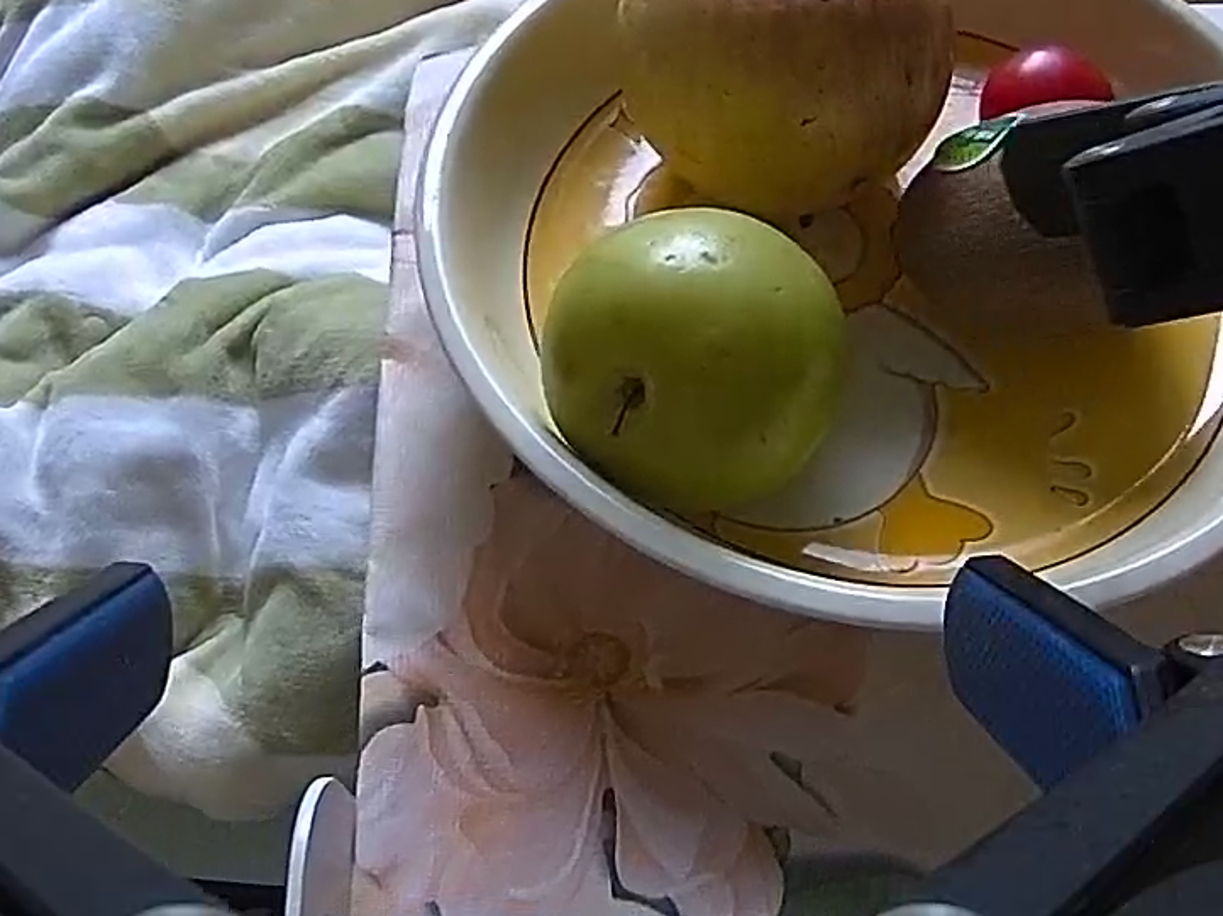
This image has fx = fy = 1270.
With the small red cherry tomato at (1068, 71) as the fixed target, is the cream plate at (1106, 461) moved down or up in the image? Up.
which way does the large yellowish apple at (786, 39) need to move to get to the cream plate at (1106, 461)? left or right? Right.
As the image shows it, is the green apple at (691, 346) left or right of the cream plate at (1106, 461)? Left.
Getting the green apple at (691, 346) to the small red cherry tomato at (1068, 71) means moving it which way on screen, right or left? Right.
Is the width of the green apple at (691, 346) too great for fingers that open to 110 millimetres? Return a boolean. False
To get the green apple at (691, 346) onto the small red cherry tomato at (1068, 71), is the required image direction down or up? Up.
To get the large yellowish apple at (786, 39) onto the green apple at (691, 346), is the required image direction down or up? Down.
